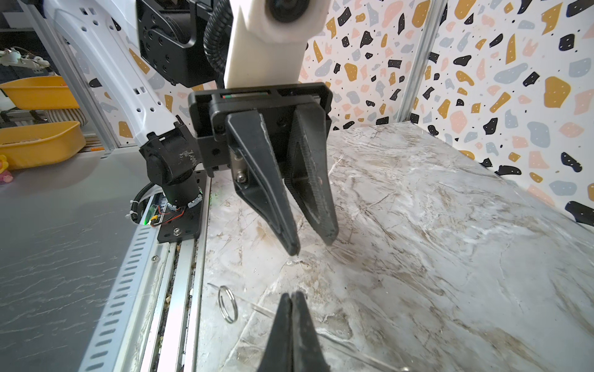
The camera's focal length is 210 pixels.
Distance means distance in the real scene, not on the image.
What's the distance between point (183,14) and point (125,20)?
Answer: roughly 6.7 centimeters
So how far is point (462,121) from point (80,190)?
Answer: roughly 103.4 centimeters
is point (458,115) closer than 200 centimeters to the camera
Answer: yes
I'm trying to figure out how much farther back point (536,171) is than point (125,20). Any idea?
Answer: roughly 27.0 centimeters
Give the depth of point (462,121) relative to the camera.
Answer: roughly 63.0 centimeters
How far away from the viewer does point (183,14) sit?
Answer: roughly 20.3 centimeters
Estimate the camera's range to point (532,339).
Answer: roughly 26.1 centimeters
